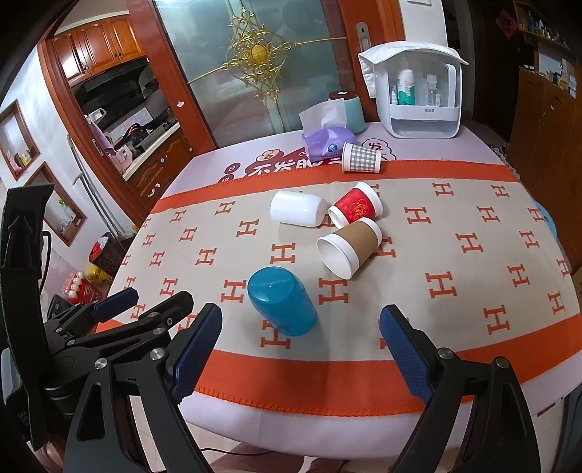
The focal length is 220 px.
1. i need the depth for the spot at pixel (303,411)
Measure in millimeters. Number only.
245
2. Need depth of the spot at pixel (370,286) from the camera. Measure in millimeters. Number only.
337
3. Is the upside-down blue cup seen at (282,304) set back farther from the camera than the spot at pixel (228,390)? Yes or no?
no
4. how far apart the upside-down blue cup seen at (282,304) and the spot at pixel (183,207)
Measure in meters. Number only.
0.544
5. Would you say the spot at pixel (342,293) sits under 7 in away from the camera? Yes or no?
no
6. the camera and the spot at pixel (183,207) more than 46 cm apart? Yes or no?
yes
